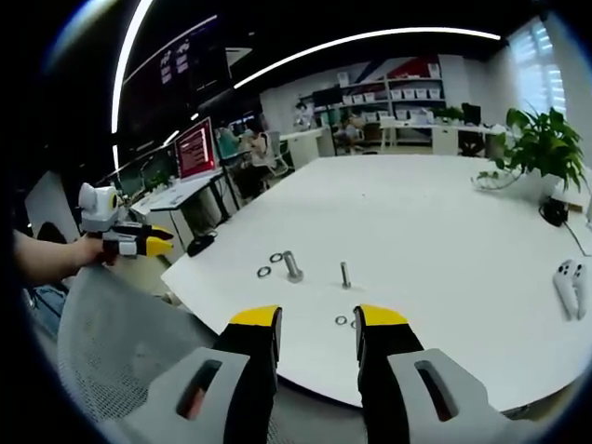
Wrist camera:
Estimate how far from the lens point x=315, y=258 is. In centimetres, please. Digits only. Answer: 43.9
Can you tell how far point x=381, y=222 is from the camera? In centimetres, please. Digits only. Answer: 48.6
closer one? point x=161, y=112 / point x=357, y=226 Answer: point x=357, y=226
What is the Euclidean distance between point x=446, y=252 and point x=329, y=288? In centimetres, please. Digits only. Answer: 26.0
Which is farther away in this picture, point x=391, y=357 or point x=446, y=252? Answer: point x=446, y=252
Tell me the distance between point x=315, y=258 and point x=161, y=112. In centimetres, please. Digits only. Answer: 532.6
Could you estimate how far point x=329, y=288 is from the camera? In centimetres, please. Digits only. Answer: 35.2
